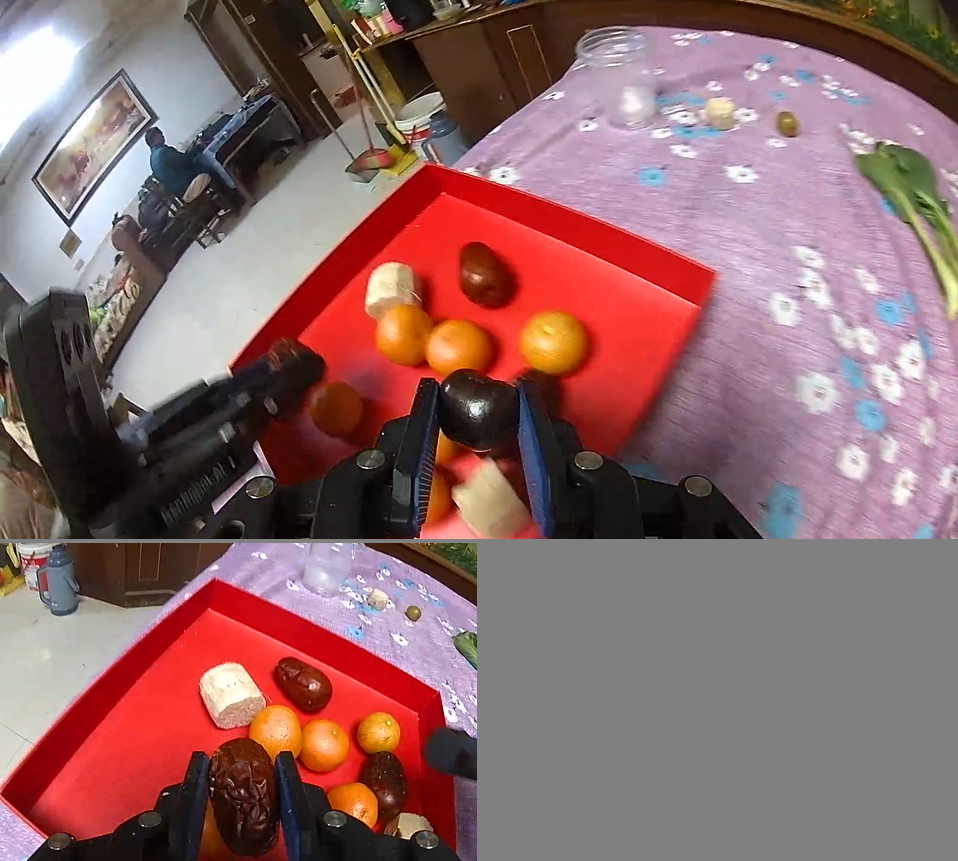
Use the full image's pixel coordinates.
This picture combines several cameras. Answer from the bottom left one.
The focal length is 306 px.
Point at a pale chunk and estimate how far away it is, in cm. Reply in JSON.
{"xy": [231, 695], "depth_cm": 17.6}
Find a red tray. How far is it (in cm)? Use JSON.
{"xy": [105, 724], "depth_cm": 16.9}
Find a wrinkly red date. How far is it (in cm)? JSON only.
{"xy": [244, 796], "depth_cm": 10.1}
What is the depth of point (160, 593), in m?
1.56
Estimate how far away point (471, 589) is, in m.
1.10
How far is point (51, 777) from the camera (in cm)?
13.2
